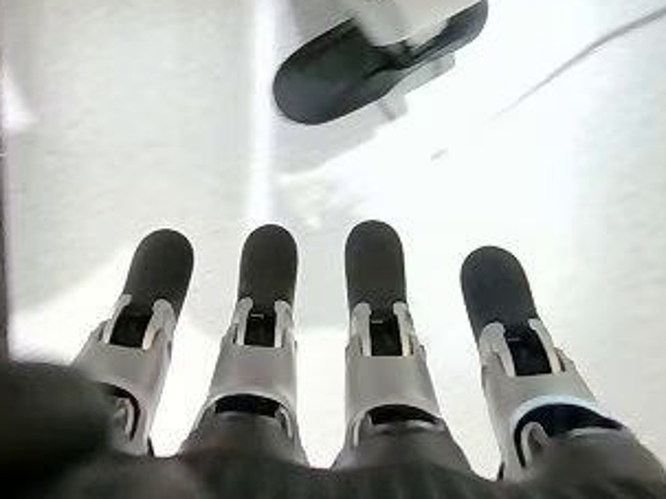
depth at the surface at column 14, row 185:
56.9 centimeters
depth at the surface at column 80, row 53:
55.6 centimeters
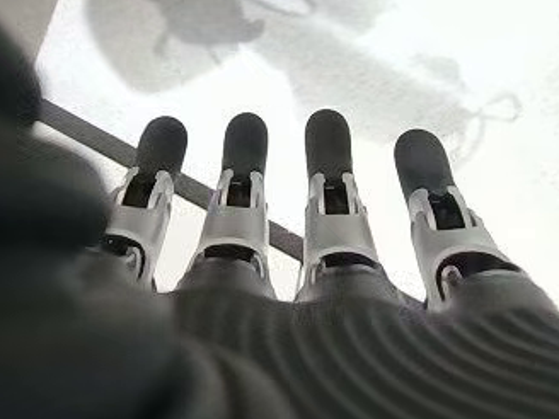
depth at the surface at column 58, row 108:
59.2 centimeters
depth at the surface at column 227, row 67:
56.3 centimeters
